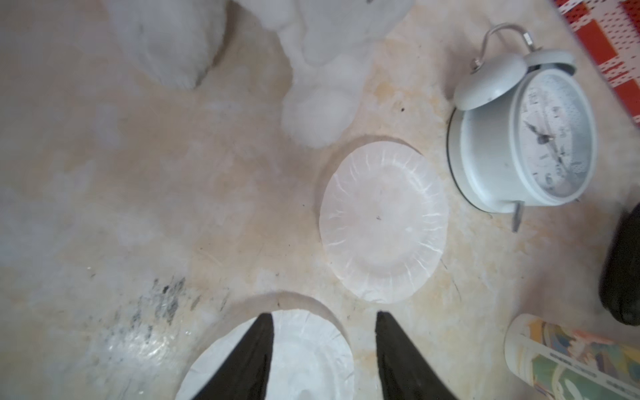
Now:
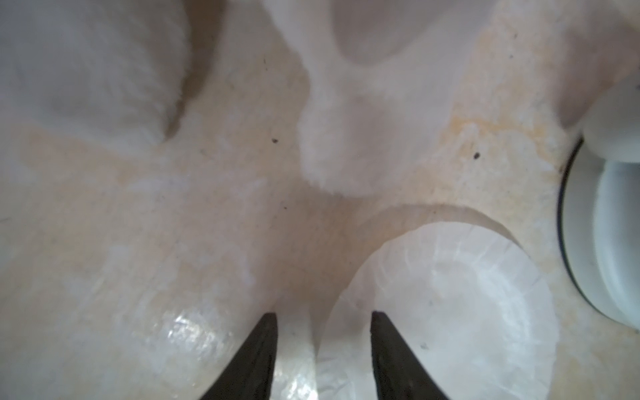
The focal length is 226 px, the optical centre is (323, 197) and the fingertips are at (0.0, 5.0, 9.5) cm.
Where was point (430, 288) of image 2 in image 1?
[380, 183]
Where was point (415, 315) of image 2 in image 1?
[373, 198]
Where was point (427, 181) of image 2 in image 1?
[377, 121]
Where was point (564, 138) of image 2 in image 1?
[447, 105]
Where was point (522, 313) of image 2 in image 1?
[429, 197]
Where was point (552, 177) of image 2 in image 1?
[442, 125]
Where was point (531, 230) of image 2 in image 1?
[433, 155]
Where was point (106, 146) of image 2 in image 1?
[164, 84]
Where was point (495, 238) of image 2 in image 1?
[413, 153]
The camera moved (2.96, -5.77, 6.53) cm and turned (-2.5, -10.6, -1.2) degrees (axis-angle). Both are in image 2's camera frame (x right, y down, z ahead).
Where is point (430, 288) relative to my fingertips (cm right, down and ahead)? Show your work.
In image 1: (380, 183)
Lens distortion: small
Corrected for the turn = (380, 183) rotated by (2.5, 10.6, 1.2) degrees = (428, 173)
Parallax in y = 173 - 288 = -115 px
Pixels from centre = 173 - 197 = -24 px
Depth = (focal length * move down - pixels from centre * move ahead) / parallax = (226 * (-5.77) - (-24) * 6.53) / (-115) = (-1304.02 - (-156.72)) / (-115) = -1147.3 / (-115) = 10.0 cm
Right of the camera ~ 4.7 cm
Down from the camera ~ 3.7 cm
Offset = (right, down, depth) - fingertips = (4.7, 3.7, 10.0) - (0.0, 5.0, 9.5) = (4.7, -1.3, 0.5) cm
If I closed now, would that point be between the fingertips? maybe
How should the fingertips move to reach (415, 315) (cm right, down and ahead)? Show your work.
In image 1: (373, 198)
Lens distortion: small
Corrected for the turn = (373, 198) rotated by (2.5, 10.6, 1.2) degrees = (419, 189)
Parallax in y = 189 - 315 = -126 px
Pixels from centre = 189 - 197 = -8 px
Depth = (focal length * move down - pixels from centre * move ahead) / parallax = (226 * (-5.77) - (-8) * 6.53) / (-126) = (-1304.02 - (-52.24)) / (-126) = -1251.78 / (-126) = 9.9 cm
Right of the camera ~ 4.1 cm
Down from the camera ~ 4.9 cm
Offset = (right, down, depth) - fingertips = (4.1, 4.9, 9.9) - (0.0, 5.0, 9.5) = (4.1, -0.1, 0.4) cm
If I closed now, would that point be between the fingertips? maybe
